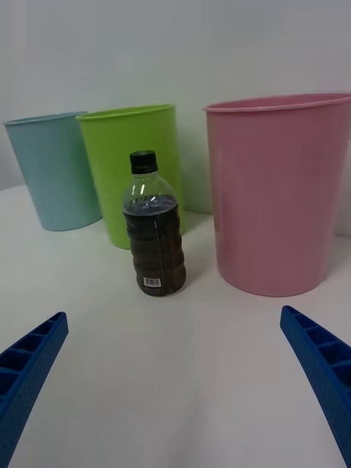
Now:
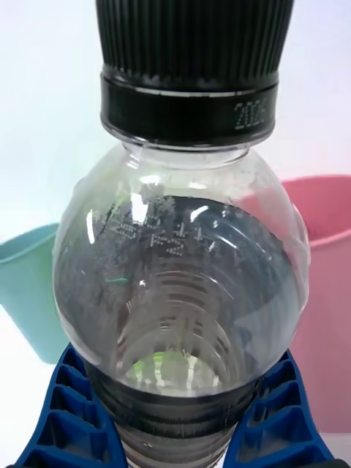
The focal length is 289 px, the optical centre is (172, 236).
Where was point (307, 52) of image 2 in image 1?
out of view
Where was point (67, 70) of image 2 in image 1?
out of view
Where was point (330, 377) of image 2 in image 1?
[271, 238]
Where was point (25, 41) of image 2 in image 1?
out of view
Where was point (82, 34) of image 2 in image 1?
out of view
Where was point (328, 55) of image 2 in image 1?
out of view
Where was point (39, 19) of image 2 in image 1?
out of view
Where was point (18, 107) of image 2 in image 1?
out of view
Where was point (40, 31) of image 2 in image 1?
out of view
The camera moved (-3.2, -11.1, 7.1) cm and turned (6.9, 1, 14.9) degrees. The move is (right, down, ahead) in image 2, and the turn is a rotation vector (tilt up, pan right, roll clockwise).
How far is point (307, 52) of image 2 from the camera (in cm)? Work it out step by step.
Same point in image 1: out of view, so can't triangulate
Depth by eye ≈ 30.5 cm
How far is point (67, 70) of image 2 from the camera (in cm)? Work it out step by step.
Same point in image 1: out of view, so can't triangulate
Depth by eye ≈ 45.1 cm
